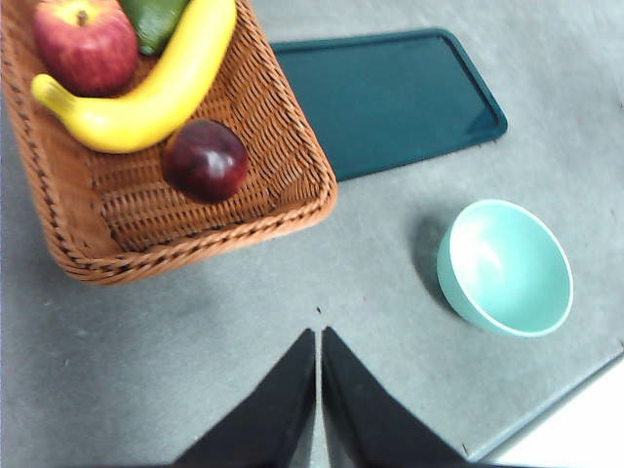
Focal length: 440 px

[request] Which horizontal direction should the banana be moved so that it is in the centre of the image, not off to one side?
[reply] Right.
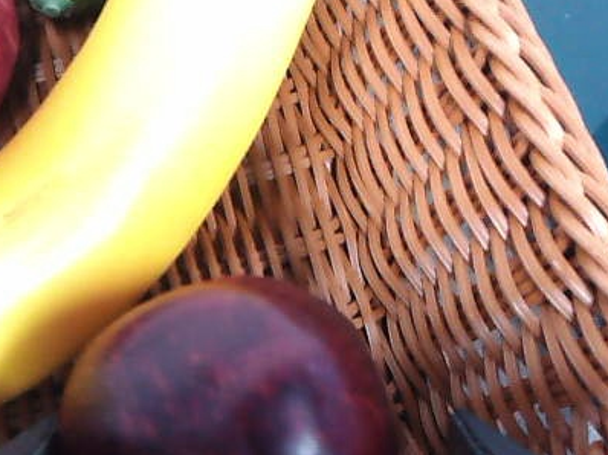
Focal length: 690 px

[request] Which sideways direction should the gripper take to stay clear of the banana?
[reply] Right.
